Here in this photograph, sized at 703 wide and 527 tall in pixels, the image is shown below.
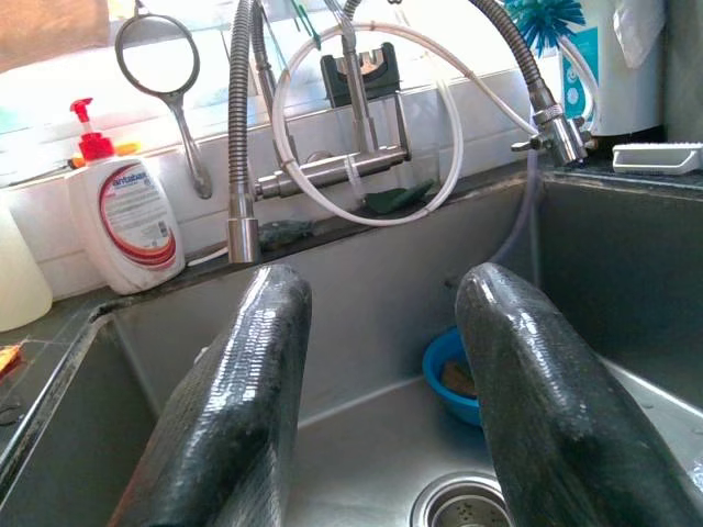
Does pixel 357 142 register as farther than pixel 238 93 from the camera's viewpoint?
Yes

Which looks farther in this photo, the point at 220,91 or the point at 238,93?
the point at 220,91

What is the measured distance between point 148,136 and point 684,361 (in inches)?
24.46

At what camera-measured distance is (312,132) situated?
0.52 m

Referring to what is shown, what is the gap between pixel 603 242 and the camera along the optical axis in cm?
47.5

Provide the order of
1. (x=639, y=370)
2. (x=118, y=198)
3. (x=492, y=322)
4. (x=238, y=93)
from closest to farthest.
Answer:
(x=492, y=322) → (x=238, y=93) → (x=118, y=198) → (x=639, y=370)

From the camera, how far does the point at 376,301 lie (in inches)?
20.77

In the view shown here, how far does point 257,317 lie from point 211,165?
462mm

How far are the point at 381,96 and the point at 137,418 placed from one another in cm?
44.2

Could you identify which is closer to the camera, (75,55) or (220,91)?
(75,55)

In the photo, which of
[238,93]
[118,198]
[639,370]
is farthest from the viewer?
[639,370]

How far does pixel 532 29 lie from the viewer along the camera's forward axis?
0.39 metres

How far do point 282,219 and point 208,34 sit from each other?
217 millimetres

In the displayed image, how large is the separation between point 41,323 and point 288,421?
46.2 centimetres

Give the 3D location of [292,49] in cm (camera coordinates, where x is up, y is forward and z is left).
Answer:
(22.3, 46.0, 6.7)

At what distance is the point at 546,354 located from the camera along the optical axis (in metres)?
0.07

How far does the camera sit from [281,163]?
1.526ft

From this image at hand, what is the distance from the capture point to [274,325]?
72 millimetres

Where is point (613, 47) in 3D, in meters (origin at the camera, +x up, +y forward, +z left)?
(0.227, 0.462, -0.274)

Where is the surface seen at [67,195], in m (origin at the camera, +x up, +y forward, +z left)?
(0.061, 0.410, 0.273)

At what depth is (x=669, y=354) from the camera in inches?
17.28

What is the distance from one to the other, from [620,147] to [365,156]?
0.27 m

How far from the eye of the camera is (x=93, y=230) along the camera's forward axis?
0.41 metres
